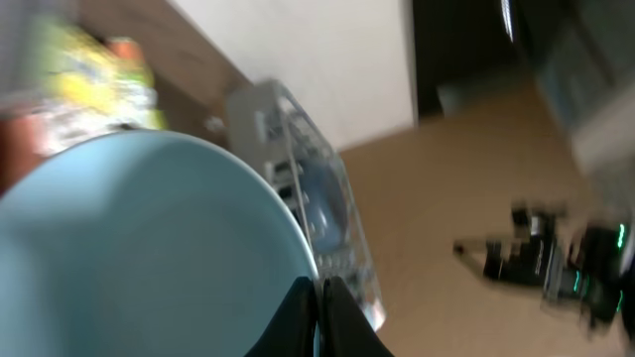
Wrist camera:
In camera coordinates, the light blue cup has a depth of 0.13 metres.
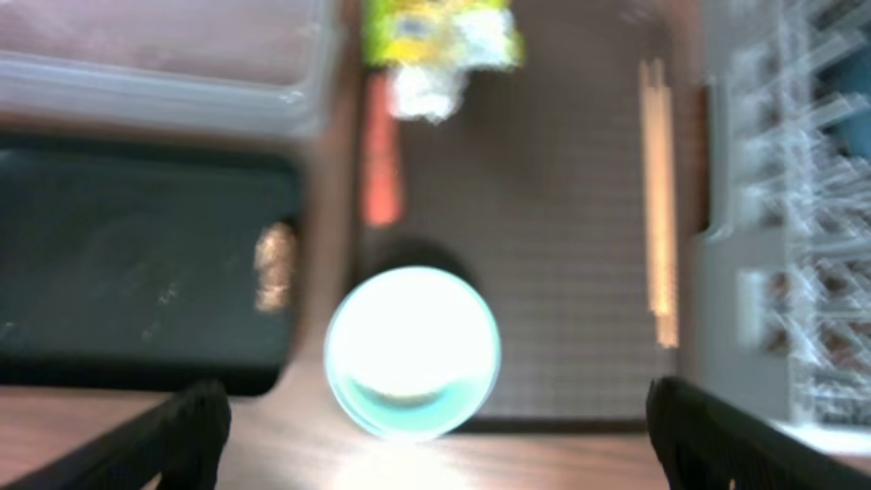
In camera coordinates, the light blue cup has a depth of 0.36 metres.
